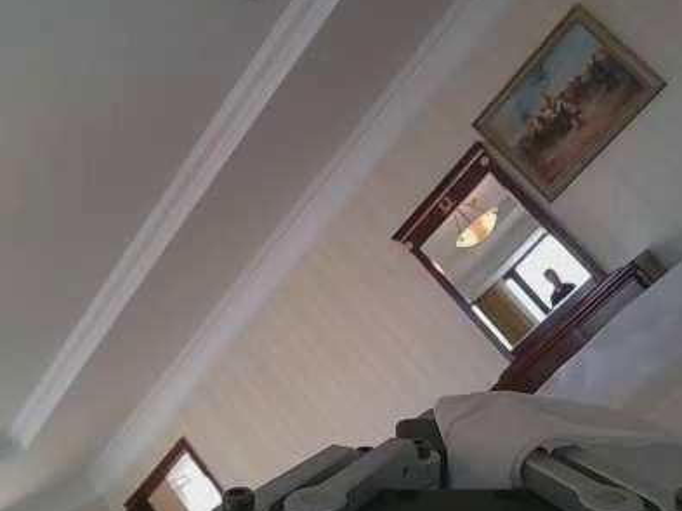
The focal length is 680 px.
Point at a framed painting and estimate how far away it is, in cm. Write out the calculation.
Position in the image: (578, 91)
Edge pixels: (510, 161), (621, 44)
Size in the image = √((621 - 510)² + (161 - 44)²) = 161 px
Physical size ≈ 77.8 cm
Distance = focal length · physical size / size in the image = 680 · 77.8 / 161 = 328.6 cm
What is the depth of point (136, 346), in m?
4.119
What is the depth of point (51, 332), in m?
3.561
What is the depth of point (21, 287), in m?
3.071
